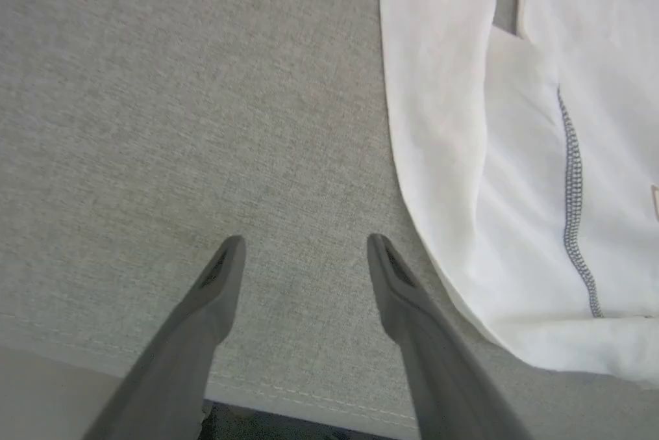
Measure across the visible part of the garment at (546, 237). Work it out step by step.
Actual span ≈ 18.2 cm
Edges: (546, 47), (546, 368)
Span in pixels = 368 − 47 = 321 px
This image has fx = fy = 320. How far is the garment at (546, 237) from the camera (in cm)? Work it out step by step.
Depth = focal length × actual span / span in pixels = 320 × 18.2 / 321 = 18.1 cm
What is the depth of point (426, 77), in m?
0.161
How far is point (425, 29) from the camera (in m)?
0.163
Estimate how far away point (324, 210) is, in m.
0.151
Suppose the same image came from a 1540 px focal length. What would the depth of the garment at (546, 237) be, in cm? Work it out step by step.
Depth = focal length × actual span / span in pixels = 1540 × 18.2 / 321 = 87.3 cm
